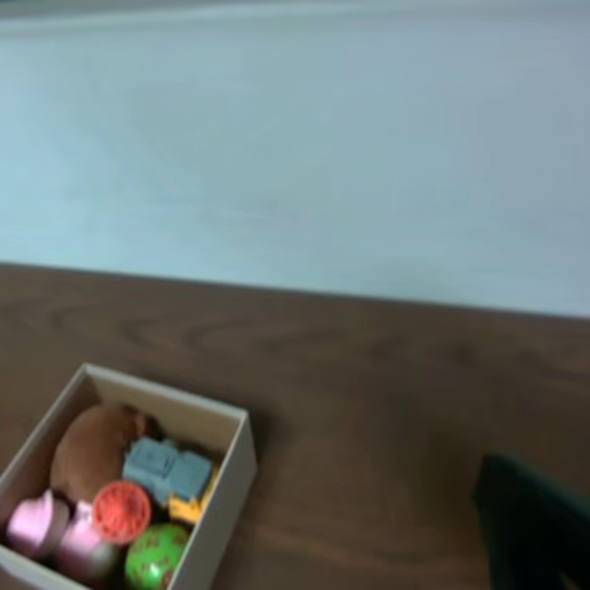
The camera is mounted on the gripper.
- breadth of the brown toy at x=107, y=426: 6.4 cm
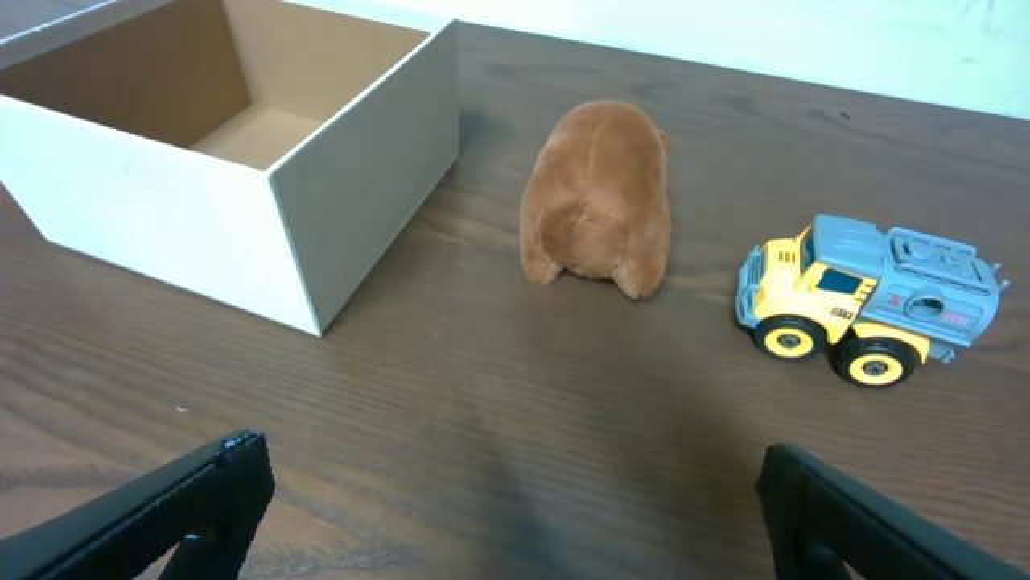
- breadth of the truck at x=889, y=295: 7.6 cm
